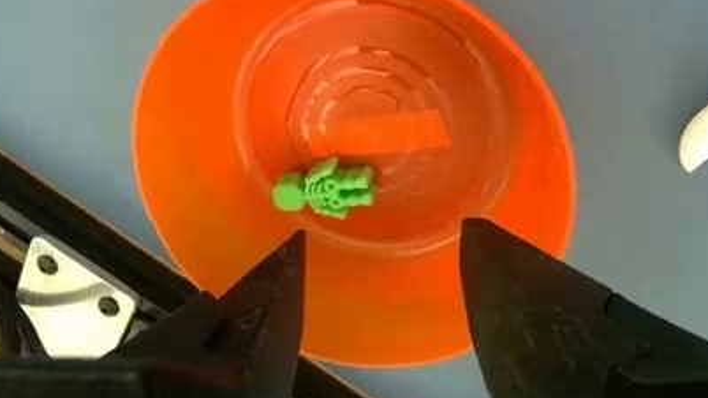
1. how much further does the gripper need to advance to be level with the orange bowl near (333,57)
I need it in centimeters. Tell me briefly.
Something like 8.2 cm.
2. The orange bowl, left or right of the fingertips, and how much (centimeters)? Tell me briefly.
For the orange bowl: 0.5 cm to the left.
